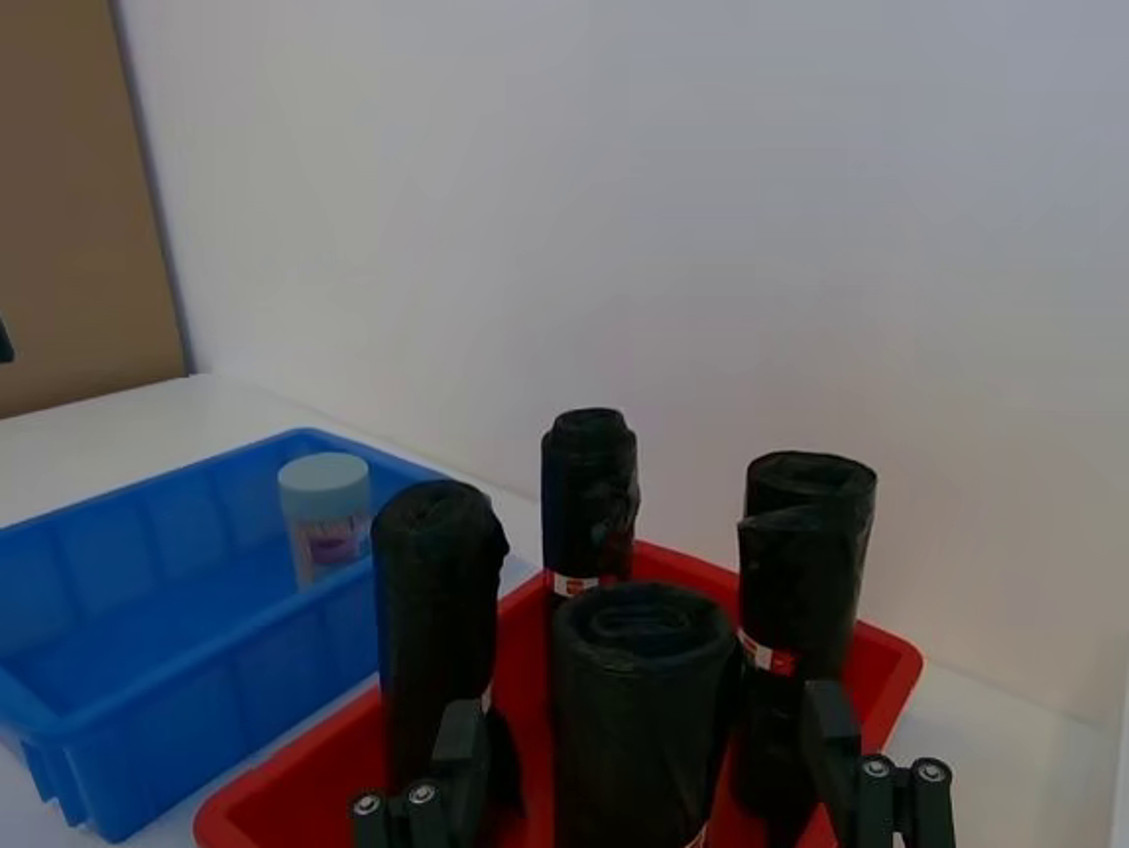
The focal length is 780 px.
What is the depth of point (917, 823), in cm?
13.4
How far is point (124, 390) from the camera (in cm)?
76.7
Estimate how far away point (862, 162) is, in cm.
37.9
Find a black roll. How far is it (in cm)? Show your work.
Pixel: (644, 654)
Endpoints: (555, 734), (726, 731)
Span in the image = √((726 − 555)² + (734 − 731)²) = 171 px
Actual span ≈ 4.6 cm
Depth = focal length × actual span / span in the image = 780 × 4.6 / 171 = 21.0 cm
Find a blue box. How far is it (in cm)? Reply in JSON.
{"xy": [181, 579], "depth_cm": 47.0}
